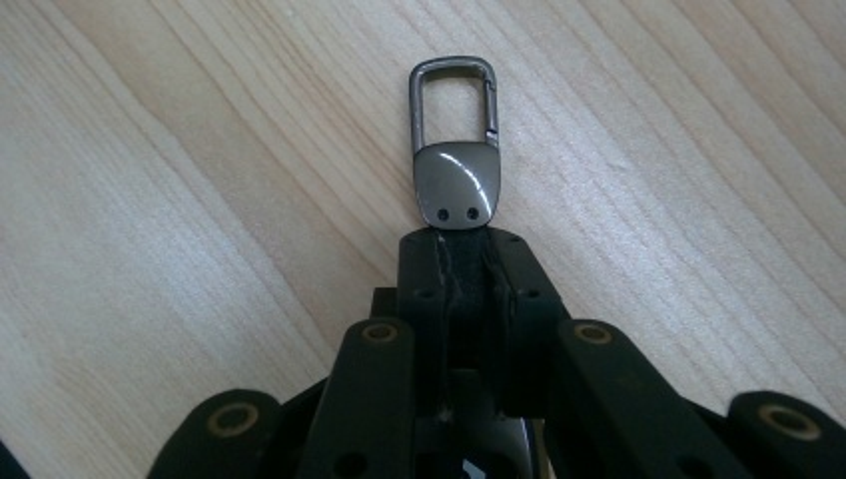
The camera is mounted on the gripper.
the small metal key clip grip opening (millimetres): 19
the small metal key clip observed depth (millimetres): 85
